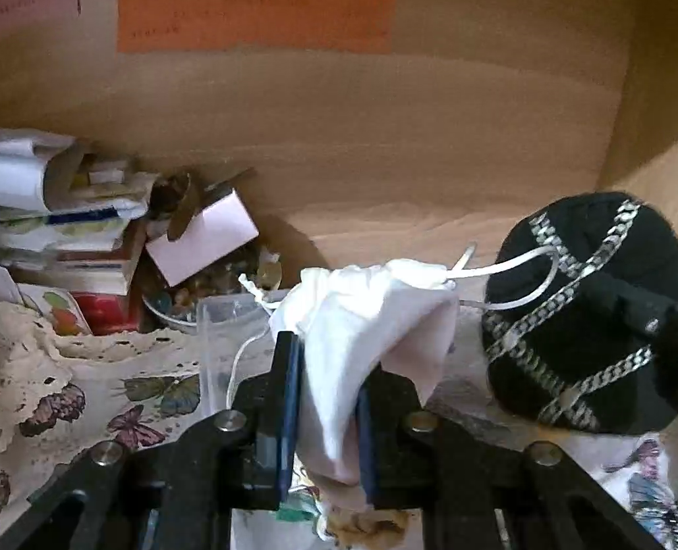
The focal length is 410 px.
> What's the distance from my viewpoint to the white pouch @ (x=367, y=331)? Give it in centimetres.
9.8 centimetres.
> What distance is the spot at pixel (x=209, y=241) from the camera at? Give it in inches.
10.0 inches.
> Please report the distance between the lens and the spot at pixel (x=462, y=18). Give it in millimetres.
281 millimetres.
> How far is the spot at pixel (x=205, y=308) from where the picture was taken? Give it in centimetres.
22.2 centimetres.
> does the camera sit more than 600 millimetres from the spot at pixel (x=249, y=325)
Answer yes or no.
No.
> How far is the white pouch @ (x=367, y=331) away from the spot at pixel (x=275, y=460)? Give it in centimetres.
4.0 centimetres.
